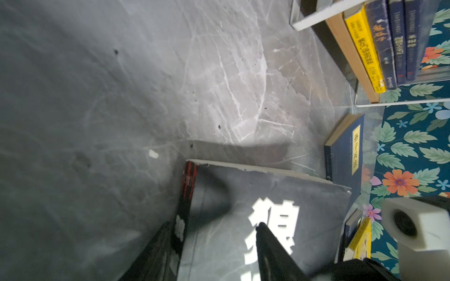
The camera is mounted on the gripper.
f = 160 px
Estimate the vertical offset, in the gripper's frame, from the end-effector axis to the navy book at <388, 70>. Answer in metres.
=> Up by 0.074 metres
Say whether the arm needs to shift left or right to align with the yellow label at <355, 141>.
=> Right
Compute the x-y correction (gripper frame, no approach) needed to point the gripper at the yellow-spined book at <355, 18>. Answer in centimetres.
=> Right by 12.6 centimetres, up by 11.7 centimetres
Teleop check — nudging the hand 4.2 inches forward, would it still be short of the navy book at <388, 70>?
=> Yep
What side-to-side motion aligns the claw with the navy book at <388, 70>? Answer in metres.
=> Right by 0.235 metres
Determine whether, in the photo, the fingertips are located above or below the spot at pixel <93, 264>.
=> Above
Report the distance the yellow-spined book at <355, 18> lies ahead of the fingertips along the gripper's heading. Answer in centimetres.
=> 10.7 centimetres
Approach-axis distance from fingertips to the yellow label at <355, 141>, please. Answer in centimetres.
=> 20.8 centimetres
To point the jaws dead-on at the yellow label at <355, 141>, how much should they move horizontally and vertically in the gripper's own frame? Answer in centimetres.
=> Right by 27.4 centimetres, down by 4.6 centimetres
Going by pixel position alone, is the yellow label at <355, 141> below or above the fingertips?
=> Above
